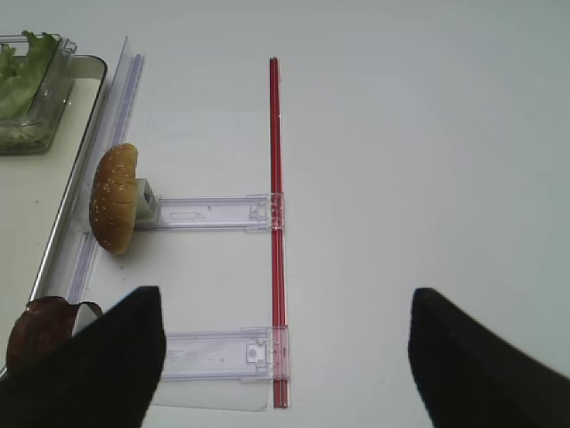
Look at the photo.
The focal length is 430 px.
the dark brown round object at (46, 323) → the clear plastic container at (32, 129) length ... 21.9 cm.
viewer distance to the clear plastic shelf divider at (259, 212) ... 40.6 cm.
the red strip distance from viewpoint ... 31.4 cm.
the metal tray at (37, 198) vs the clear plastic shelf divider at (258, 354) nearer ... The clear plastic shelf divider.
